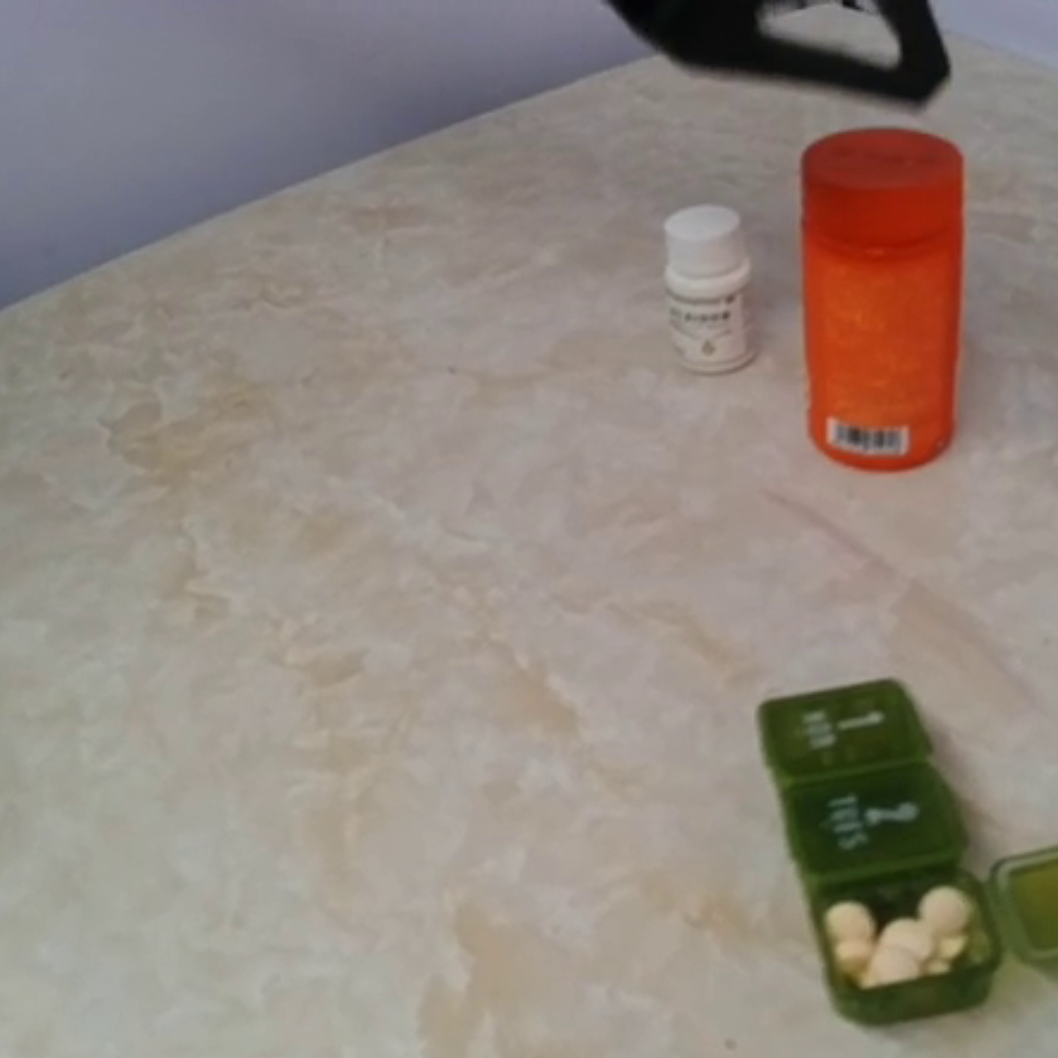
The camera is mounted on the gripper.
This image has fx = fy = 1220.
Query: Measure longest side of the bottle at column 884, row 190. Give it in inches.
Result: approximately 4.5 in
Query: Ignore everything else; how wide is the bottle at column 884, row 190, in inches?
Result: approximately 2.0 in
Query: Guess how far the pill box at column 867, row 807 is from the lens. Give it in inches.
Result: approximately 11.3 in
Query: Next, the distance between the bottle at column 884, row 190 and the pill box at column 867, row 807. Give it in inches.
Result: approximately 7.3 in
